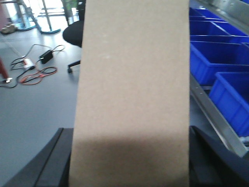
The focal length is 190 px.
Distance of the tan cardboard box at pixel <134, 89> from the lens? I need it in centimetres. Approx. 8.1 cm.
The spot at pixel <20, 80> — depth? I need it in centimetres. Approx. 183.0 cm.
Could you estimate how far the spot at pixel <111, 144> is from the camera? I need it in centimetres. Approx. 7.7 cm.
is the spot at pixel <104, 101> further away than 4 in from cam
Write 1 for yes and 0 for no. 0
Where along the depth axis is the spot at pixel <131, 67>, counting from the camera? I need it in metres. Approx. 0.083 m.
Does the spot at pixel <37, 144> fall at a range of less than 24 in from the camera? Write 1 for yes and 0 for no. 0
